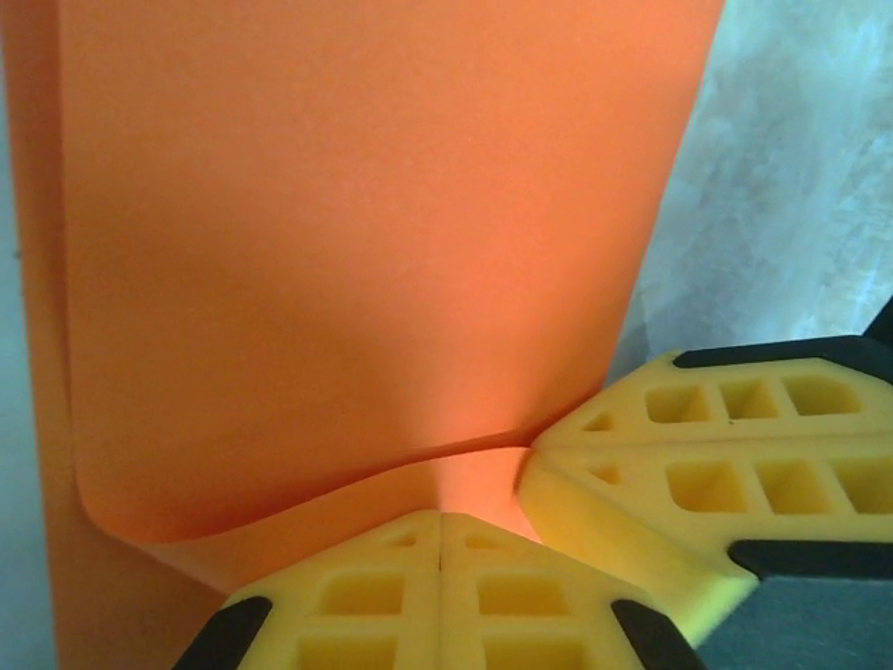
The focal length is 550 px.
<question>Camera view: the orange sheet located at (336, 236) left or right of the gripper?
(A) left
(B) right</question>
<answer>(A)</answer>
